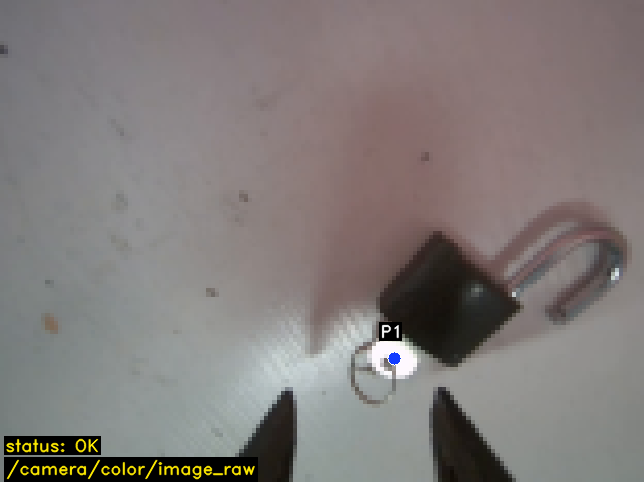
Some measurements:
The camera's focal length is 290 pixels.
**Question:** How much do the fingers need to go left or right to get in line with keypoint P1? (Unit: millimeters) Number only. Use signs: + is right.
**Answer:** +14

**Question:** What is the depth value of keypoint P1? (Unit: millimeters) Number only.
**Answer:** 103

